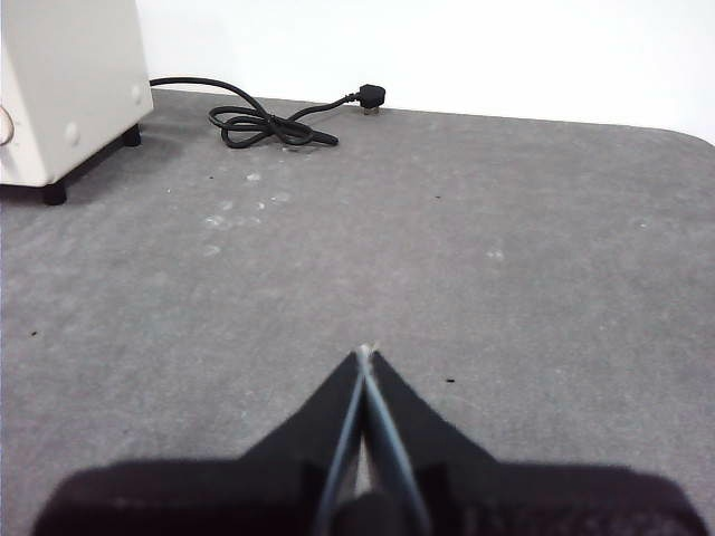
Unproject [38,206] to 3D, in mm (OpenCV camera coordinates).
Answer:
(-276, -51, 426)

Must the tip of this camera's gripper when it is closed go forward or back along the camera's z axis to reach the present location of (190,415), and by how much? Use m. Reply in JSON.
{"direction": "forward", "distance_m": 0.124}

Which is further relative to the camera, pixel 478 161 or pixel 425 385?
pixel 478 161

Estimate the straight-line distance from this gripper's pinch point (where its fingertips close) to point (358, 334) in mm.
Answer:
185

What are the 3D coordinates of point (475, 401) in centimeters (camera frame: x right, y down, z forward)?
(6.0, 7.5, 27.8)

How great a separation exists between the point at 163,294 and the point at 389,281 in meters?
0.155

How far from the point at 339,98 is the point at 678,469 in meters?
0.622

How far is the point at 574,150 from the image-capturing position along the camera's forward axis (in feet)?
2.038

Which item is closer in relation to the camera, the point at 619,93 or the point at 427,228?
the point at 427,228

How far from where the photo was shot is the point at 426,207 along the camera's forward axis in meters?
0.473

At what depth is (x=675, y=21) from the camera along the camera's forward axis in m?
0.633

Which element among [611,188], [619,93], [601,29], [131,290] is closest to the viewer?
[131,290]

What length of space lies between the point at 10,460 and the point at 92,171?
332mm

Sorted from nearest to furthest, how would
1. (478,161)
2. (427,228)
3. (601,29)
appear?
(427,228)
(478,161)
(601,29)

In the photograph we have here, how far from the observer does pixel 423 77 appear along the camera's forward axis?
702 mm

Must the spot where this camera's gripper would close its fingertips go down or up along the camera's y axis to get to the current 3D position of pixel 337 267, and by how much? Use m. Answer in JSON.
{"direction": "up", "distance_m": 0.025}

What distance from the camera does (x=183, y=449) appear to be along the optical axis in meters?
0.242

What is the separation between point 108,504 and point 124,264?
348 millimetres

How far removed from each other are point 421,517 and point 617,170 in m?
0.594

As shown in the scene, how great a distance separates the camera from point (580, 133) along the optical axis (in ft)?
2.223

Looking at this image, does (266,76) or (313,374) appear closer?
(313,374)

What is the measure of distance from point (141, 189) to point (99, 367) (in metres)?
0.231

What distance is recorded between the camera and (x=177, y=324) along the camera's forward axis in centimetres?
31.5

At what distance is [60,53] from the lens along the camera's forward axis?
0.394m

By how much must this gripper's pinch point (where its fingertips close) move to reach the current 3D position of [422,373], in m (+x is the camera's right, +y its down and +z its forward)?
(0.033, 0.037, 0.159)

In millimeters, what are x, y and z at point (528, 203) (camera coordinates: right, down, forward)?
(159, -61, 492)

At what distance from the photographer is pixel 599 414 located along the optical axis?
0.275 metres
